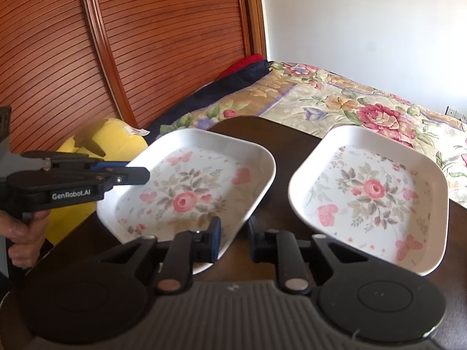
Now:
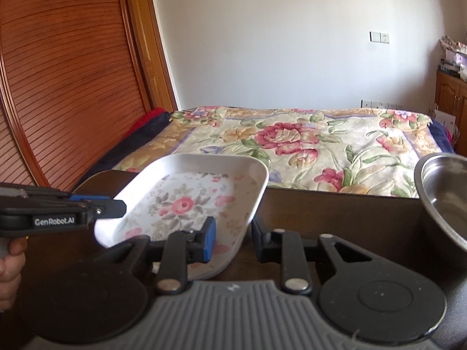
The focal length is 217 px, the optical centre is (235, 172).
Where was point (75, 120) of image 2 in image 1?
[172, 48]
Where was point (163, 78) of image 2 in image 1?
[257, 25]
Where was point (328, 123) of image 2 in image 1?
[423, 121]
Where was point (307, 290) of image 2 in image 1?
on the gripper
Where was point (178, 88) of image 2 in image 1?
[271, 38]
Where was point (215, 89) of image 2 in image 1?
[310, 48]
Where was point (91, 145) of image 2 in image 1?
[186, 77]
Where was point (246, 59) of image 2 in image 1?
[347, 29]
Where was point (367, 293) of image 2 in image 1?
on the gripper
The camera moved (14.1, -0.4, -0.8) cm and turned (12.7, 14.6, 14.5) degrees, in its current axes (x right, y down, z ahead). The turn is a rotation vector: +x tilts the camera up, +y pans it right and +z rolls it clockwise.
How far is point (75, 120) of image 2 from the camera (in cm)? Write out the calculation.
Same point in image 1: (172, 48)
Lens distortion: too large to triangulate
Estimated depth ≈ 64.1 cm
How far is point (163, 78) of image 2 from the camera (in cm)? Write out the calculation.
Same point in image 1: (257, 25)
Lens distortion: too large to triangulate
Estimated depth ≈ 175.1 cm
